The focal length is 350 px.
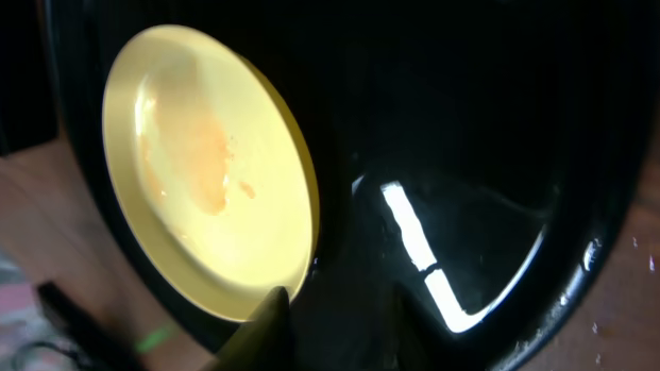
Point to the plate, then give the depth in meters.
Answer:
(203, 165), 0.227 meters

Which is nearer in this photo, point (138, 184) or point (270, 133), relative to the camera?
point (270, 133)

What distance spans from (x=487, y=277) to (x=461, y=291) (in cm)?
1.5

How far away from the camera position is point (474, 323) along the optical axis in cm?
16.1

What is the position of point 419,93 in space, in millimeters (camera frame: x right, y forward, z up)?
(37, 141, 38)

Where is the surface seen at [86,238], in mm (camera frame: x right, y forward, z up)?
(-280, 393, -61)

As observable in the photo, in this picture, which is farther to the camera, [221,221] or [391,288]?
[221,221]

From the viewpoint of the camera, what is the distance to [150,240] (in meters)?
0.270

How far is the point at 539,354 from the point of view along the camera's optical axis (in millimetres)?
152

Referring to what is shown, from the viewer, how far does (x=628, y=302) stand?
128 mm

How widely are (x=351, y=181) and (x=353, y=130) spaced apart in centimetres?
2.6

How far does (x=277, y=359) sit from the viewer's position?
0.255ft

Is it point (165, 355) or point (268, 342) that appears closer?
point (268, 342)

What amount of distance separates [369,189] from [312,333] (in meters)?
0.113

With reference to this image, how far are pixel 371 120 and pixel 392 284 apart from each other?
0.277 ft

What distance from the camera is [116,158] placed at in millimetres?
255

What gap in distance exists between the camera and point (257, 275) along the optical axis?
0.236 metres

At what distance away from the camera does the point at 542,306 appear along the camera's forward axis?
143 mm
